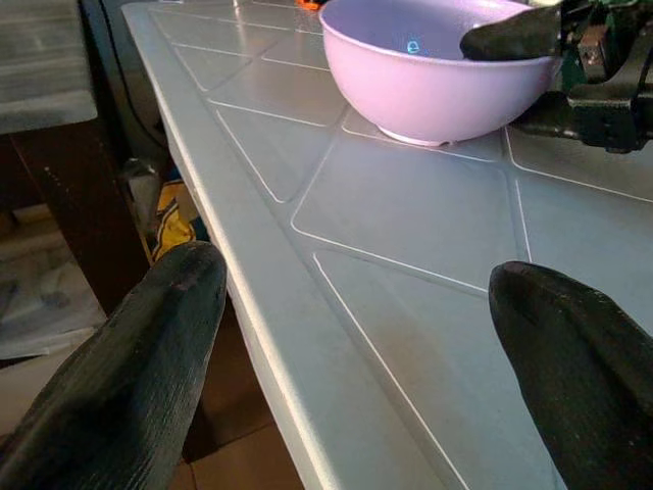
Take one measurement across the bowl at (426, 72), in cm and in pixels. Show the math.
Real span ≈ 12.1 cm
Opposite edges: (332, 72), (554, 72)
Apparent span = 554 − 332 = 222 px
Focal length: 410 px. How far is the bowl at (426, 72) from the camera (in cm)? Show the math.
Distance = focal length × real span ÷ apparent span = 410 × 12.1 ÷ 222 = 22.3 cm
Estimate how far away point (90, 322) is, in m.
0.712
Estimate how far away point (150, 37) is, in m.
0.439
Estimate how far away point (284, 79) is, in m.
0.351
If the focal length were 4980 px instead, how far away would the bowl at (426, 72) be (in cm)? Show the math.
Distance = focal length × real span ÷ apparent span = 4980 × 12.1 ÷ 222 = 271.4 cm
